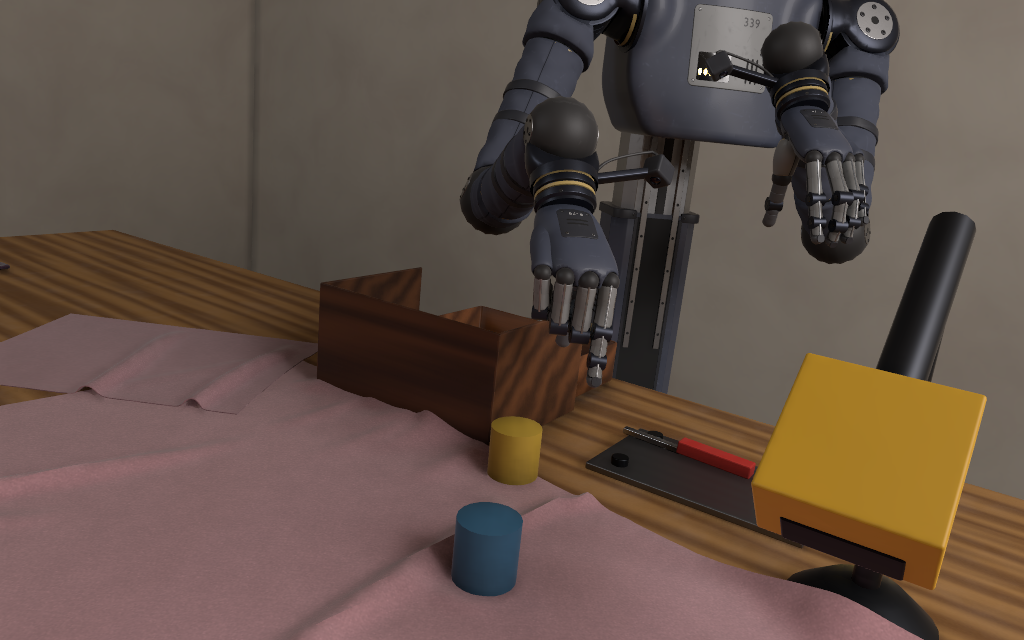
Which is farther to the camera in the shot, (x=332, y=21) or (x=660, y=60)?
(x=332, y=21)

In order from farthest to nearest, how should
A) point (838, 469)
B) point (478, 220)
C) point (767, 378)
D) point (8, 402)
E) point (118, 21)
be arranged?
point (118, 21) > point (767, 378) > point (478, 220) > point (8, 402) > point (838, 469)

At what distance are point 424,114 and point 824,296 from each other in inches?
61.83

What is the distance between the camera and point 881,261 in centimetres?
212.6

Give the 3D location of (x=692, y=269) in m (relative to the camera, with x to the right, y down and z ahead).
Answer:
(0.560, -0.157, 2.434)

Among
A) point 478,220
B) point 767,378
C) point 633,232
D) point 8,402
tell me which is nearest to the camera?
point 8,402

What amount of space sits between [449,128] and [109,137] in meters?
1.299

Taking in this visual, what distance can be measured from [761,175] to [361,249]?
5.423 ft

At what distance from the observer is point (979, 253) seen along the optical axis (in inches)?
78.52

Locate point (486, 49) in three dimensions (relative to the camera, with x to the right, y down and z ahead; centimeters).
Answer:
(-8.9, -94.3, 273.2)

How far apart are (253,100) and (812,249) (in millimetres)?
2928

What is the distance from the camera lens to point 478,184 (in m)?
0.979

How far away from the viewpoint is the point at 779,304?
7.544 ft

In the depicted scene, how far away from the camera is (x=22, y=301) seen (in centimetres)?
116.8

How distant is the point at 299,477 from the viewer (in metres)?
0.722

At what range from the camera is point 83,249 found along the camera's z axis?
5.061ft

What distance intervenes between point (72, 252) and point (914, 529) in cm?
155.8

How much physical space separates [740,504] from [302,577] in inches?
16.02

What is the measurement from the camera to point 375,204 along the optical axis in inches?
123.74

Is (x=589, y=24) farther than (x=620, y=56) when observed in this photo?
No

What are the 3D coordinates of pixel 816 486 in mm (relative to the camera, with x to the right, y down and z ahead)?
(152, 83, 391)

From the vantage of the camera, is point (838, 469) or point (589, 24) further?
point (589, 24)

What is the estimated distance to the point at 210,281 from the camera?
1398 millimetres
